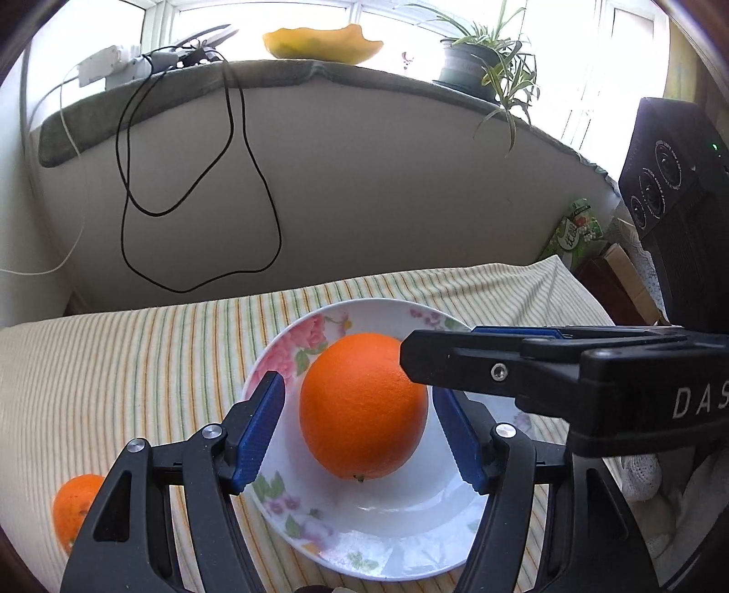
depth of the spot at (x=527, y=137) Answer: 0.416 m
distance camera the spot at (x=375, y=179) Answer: 0.409 m
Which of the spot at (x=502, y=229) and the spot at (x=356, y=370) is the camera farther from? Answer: the spot at (x=502, y=229)
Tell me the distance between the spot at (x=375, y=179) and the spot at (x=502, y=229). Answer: 0.370 m
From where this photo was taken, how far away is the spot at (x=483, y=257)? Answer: 0.652 m
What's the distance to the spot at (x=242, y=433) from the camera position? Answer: 0.073 m
